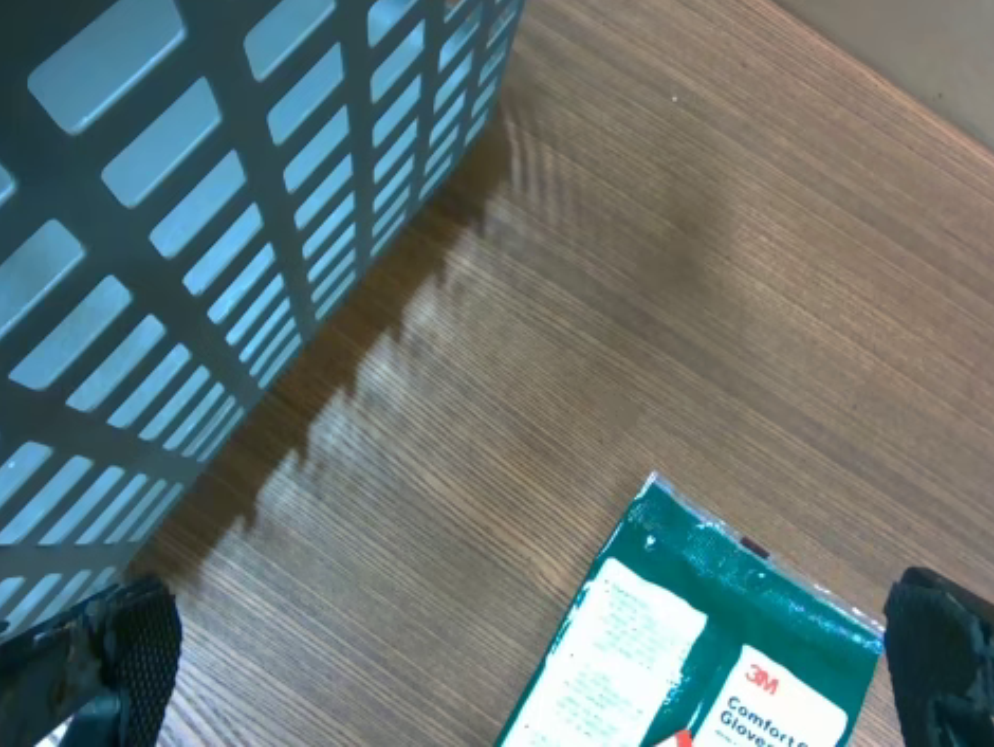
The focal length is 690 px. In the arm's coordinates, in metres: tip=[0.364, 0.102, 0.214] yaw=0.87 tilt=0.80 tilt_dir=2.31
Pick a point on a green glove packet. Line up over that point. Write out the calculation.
Green glove packet: pixel (711, 654)
Going straight down, the gripper lands at: (469, 605)
Gap right in the image ≈ 0.107 m
Gap up in the image ≈ -0.021 m
Image right, in the arm's axes = (cos(yaw), sin(yaw)) = (cos(0.87), sin(0.87)) = (0.645, 0.764)
Image up, in the arm's axes = (-sin(yaw), cos(yaw)) = (-0.764, 0.645)
Move = gap right * image right + gap up * image up = 0.107 * (0.645, 0.764) + (-0.021) * (-0.764, 0.645) = (0.085, 0.068) m
Goal = tip + move = (0.364, 0.102) + (0.085, 0.068) = (0.449, 0.170) m
Distance to move = sqrt(0.085^2 + 0.068^2) = 0.109 m
Lined up already (within 0.02 m)? 0.109 >= 0.02, so no
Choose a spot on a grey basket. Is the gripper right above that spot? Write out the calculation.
Grey basket: pixel (157, 153)
Going straight down, the gripper lands at: (469, 605)
Gap right in the image ≈ -0.069 m
Gap up in the image ≈ 0.079 m
Image right, in the arm's axes = (cos(yaw), sin(yaw)) = (cos(0.87), sin(0.87)) = (0.645, 0.764)
Image up, in the arm's axes = (-sin(yaw), cos(yaw)) = (-0.764, 0.645)
Move = gap right * image right + gap up * image up = -0.069 * (0.645, 0.764) + 0.079 * (-0.764, 0.645) = (-0.105, -0.002) m
Goal = tip + move = (0.364, 0.102) + (-0.105, -0.002) = (0.259, 0.100) m
Distance to move = sqrt((-0.105)^2 + (-0.002)^2) = 0.105 m
Lined up (within 0.02 m)? 0.105 >= 0.02, so no
